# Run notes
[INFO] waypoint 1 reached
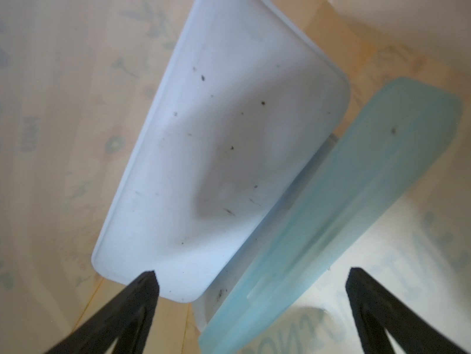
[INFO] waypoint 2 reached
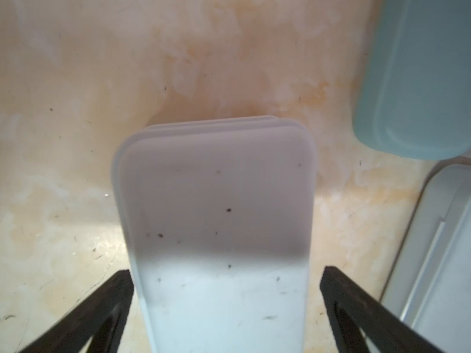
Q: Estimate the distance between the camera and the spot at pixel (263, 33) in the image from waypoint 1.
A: 10 cm.
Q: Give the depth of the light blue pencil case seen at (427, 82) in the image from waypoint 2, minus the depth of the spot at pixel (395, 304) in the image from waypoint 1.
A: 4 cm.
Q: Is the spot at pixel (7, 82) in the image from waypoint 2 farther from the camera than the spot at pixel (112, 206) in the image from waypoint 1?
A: No.
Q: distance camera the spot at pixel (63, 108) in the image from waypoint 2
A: 9 cm.
